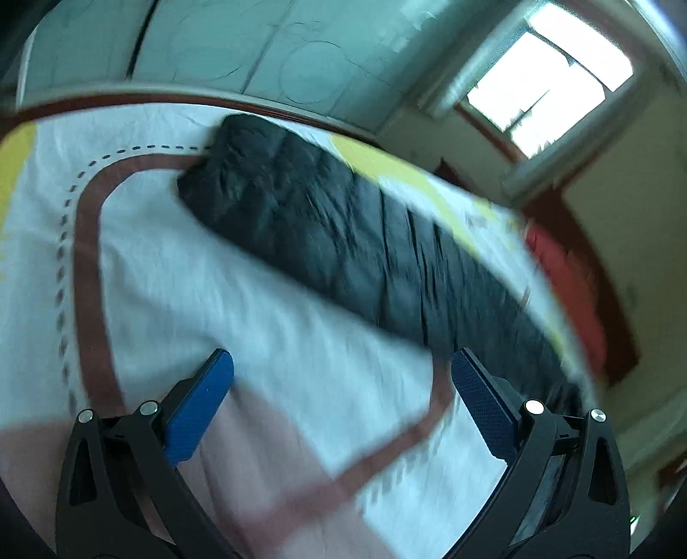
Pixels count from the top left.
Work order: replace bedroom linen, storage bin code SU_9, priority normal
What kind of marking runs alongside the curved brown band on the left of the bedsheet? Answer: A dark dashed line
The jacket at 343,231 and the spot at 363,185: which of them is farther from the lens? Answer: The spot at 363,185, it's more distant.
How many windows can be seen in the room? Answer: There is one window.
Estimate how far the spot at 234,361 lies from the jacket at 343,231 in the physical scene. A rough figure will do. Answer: Estimated: 5 inches.
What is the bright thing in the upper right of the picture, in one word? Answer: Window
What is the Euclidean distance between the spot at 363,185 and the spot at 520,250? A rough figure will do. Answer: Roughly 32 inches.
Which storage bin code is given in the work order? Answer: SU_9
